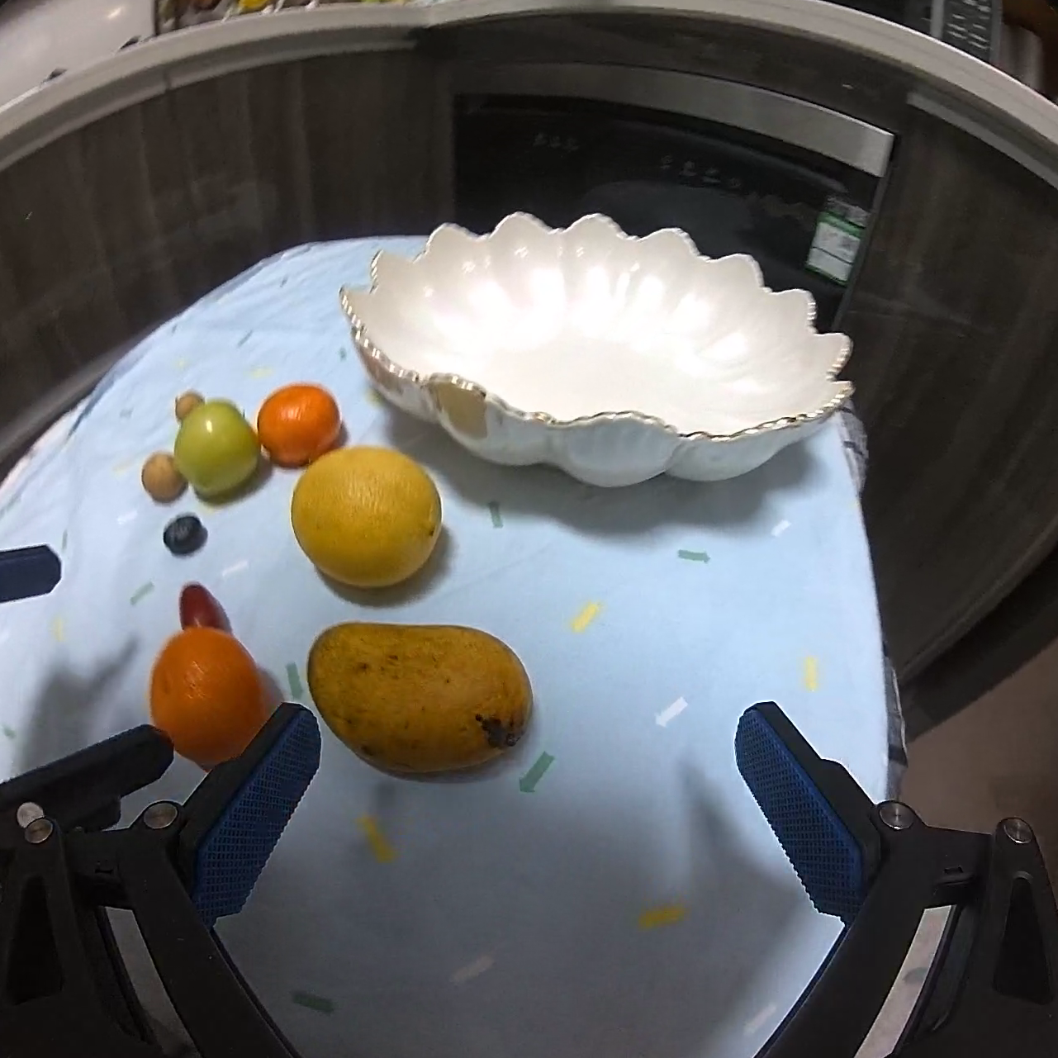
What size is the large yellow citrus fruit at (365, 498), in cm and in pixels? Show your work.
Actual size ≈ 5.3 cm
Edges: (365, 446), (365, 587)
Size in pixels = 587 - 446 = 141 px
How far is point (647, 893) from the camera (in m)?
0.13
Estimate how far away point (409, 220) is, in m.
0.67
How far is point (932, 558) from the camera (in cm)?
45.7
